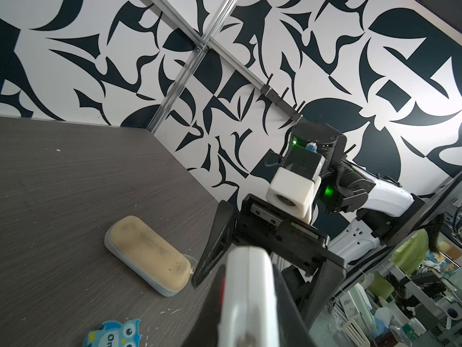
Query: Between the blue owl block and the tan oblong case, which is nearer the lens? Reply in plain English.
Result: In the comparison between the tan oblong case and the blue owl block, the closer to the camera is the blue owl block.
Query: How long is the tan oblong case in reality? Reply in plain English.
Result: Measured along its longest side, the tan oblong case is about 17.8 cm.
